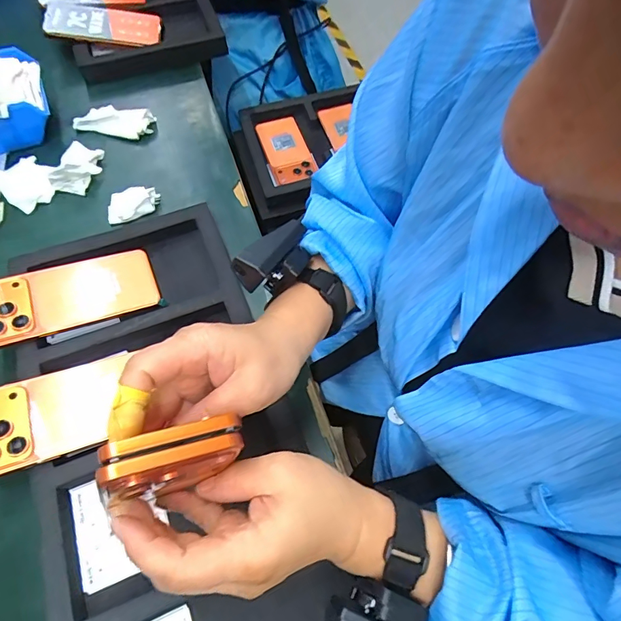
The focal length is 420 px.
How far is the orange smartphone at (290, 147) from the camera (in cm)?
73.4
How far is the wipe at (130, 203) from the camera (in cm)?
50.7
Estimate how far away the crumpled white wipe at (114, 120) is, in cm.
57.5
